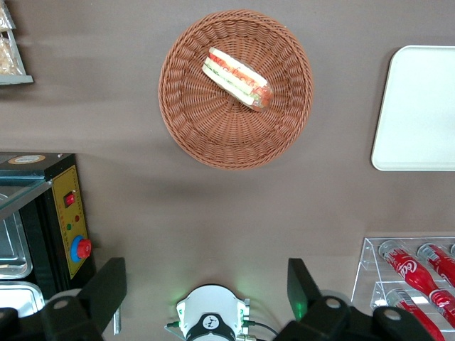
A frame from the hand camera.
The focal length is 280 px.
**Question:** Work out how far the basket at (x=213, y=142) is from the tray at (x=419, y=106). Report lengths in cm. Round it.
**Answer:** Estimated: 46 cm.

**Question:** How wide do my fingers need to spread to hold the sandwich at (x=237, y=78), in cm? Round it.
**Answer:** Around 5 cm across.

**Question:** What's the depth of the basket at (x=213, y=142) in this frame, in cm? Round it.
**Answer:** 59 cm from the camera.

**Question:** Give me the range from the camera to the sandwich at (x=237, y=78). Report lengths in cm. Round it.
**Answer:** Its depth is about 47 cm.

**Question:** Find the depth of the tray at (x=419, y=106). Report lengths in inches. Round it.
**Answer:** Its depth is about 24 in.

